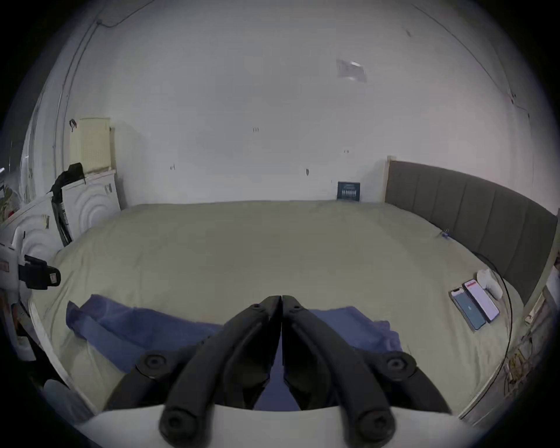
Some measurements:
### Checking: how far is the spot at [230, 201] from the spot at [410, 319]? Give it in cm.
Roughly 109.4cm in a straight line.

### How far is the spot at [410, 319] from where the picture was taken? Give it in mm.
Estimated at 226mm.

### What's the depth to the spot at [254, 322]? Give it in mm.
I'd say 73mm.

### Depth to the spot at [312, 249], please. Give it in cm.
Approximately 48.6cm.

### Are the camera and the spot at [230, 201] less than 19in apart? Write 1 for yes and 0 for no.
0

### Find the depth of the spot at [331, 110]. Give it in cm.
Roughly 90.0cm from the viewpoint.

